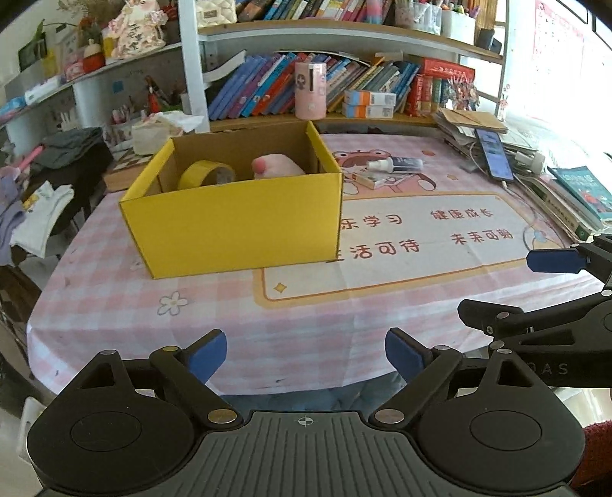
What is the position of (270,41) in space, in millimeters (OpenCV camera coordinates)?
(-124, -740, 728)

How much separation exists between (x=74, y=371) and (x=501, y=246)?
0.741 m

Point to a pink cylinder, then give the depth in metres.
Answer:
(311, 89), 0.644 metres

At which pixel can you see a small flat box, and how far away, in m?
[373,179], 0.497 m

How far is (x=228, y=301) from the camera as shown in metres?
0.309

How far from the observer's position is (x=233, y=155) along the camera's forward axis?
17.36 inches

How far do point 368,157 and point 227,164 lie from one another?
1.063ft

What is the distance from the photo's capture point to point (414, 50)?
0.773 metres

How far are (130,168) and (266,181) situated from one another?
0.441 m

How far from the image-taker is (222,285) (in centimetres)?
32.6

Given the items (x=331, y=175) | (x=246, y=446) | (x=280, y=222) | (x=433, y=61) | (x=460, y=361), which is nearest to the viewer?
(x=246, y=446)

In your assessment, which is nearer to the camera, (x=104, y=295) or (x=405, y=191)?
(x=104, y=295)

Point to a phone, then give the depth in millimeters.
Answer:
[493,152], 553 millimeters

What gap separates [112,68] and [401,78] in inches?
39.14

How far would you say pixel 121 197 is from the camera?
1.666ft

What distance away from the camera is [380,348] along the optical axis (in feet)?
1.136

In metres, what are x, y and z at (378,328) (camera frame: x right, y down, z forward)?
(0.081, 0.073, 0.314)

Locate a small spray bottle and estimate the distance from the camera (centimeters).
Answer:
(394, 164), 52.3 centimeters

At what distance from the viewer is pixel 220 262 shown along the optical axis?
329mm

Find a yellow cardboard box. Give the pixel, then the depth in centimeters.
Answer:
(233, 221), 29.3 centimeters

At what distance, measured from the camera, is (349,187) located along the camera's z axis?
49.8cm

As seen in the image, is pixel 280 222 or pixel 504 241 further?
pixel 504 241

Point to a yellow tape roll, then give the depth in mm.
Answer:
(206, 174), 411 mm
